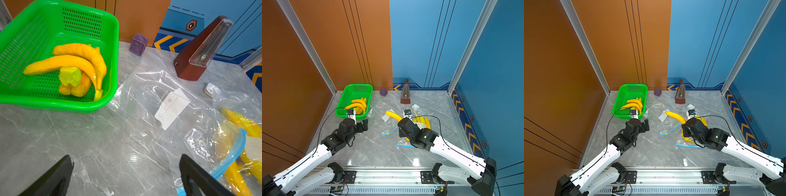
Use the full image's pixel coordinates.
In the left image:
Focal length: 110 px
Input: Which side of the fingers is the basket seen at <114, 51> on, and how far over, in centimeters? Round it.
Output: Left: 3cm
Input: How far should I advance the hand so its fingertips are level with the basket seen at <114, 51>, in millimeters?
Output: 259mm
